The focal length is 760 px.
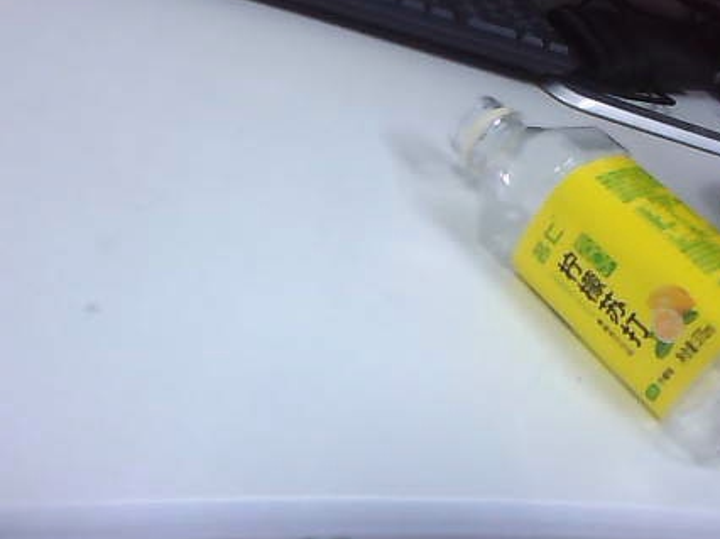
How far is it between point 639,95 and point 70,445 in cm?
45.6

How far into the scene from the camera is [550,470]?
23.7 cm

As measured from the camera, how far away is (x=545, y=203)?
0.29 metres

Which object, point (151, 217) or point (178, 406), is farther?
point (151, 217)

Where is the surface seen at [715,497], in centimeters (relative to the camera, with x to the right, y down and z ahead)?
(12.0, 7.7, 25.4)

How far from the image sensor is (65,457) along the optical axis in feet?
0.62

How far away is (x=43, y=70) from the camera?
306mm

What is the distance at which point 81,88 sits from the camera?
0.31 metres

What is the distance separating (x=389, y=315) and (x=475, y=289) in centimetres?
4.6

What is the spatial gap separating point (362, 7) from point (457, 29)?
0.06 m

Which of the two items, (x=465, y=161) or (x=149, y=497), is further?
(x=465, y=161)

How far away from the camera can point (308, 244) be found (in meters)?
0.28

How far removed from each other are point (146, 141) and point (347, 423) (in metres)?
0.14

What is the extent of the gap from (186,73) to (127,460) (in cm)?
20.2

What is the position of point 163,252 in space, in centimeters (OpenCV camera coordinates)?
(-6.3, -0.6, 25.2)

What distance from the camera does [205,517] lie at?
0.632 ft

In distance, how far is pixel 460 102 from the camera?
42.9 cm

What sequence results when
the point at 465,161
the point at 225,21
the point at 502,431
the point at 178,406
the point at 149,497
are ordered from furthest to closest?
1. the point at 225,21
2. the point at 465,161
3. the point at 502,431
4. the point at 178,406
5. the point at 149,497

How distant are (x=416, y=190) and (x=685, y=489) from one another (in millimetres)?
162

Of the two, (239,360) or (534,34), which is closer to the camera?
(239,360)

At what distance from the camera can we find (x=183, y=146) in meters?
0.30

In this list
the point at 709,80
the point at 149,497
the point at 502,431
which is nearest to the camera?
the point at 149,497

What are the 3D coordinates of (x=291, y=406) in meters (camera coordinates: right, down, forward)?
(-0.019, 0.039, 0.222)
